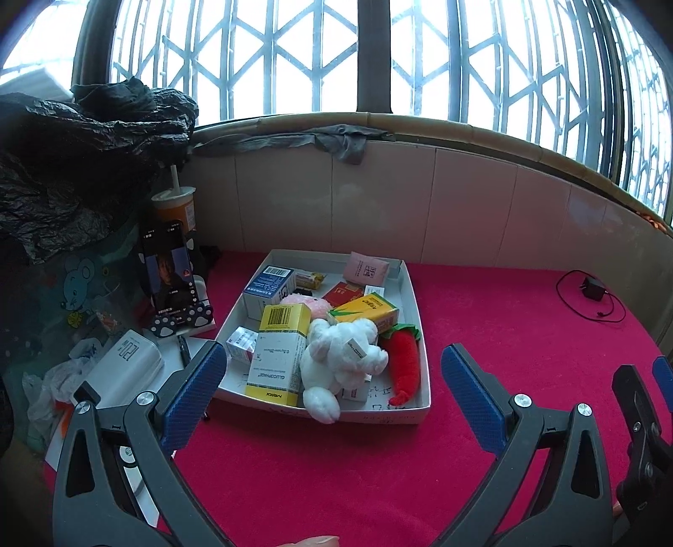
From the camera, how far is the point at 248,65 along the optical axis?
521mm

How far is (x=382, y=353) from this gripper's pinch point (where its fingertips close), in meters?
0.105

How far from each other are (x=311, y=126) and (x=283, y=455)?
1.703ft

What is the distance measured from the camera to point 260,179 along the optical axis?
18.93 inches

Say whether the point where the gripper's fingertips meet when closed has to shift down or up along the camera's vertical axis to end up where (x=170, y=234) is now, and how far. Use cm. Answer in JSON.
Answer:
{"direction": "up", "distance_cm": 9.9}

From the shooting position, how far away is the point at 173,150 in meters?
0.316

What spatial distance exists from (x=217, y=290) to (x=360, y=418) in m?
0.338

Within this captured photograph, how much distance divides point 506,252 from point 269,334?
55.4 centimetres

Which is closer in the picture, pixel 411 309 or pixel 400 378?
pixel 400 378

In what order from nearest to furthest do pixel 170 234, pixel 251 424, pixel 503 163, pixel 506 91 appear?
1. pixel 251 424
2. pixel 170 234
3. pixel 503 163
4. pixel 506 91

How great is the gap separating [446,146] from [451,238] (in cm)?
19.8

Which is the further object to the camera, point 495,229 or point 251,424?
point 495,229

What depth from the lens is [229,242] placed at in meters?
0.559

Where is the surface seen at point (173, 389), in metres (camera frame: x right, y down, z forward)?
(-0.053, 0.038, 0.069)

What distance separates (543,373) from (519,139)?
491 mm

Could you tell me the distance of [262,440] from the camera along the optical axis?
0.744ft

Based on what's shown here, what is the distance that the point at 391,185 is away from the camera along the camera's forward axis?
47.2cm

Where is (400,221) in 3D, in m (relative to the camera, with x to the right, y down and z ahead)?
(0.137, -0.111, 0.508)

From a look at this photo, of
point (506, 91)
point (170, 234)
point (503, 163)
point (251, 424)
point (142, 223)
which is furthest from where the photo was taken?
point (506, 91)

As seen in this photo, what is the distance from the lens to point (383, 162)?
45.1 centimetres

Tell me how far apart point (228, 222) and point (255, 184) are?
0.111 m

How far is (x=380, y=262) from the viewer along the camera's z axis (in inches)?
17.07

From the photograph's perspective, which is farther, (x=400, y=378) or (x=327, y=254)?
(x=327, y=254)

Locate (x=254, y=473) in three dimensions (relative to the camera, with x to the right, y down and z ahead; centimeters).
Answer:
(-7.7, 19.4, 19.3)

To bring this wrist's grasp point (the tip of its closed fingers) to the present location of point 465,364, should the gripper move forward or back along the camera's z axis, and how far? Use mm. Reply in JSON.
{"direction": "back", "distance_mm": 43}

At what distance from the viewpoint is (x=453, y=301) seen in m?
0.435

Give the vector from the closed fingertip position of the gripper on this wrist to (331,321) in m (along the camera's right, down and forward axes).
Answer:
(-0.002, 0.017, 0.165)
